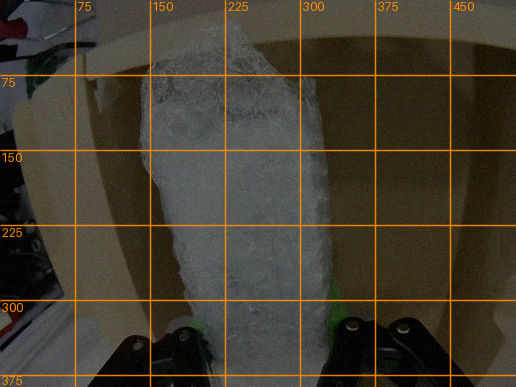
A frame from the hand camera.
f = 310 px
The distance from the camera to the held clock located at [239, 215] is 9.4 cm.
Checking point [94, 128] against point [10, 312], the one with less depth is point [94, 128].
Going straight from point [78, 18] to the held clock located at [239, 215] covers 157.1 cm.
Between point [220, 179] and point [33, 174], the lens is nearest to point [220, 179].
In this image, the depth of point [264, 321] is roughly 10.5 cm.
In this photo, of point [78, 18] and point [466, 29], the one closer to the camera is point [466, 29].
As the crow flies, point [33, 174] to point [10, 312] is 108.1 cm.
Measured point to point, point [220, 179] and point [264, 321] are 5.3 cm apart.
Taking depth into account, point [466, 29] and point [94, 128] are 14.7 cm apart.
